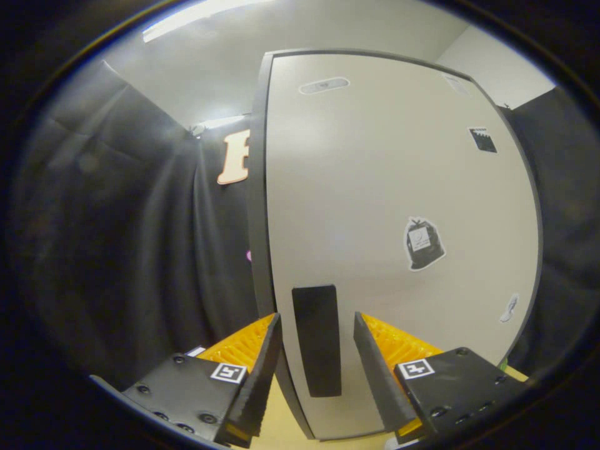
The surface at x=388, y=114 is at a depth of 159 mm.
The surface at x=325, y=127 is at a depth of 167 mm.
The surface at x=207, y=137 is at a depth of 883 mm.
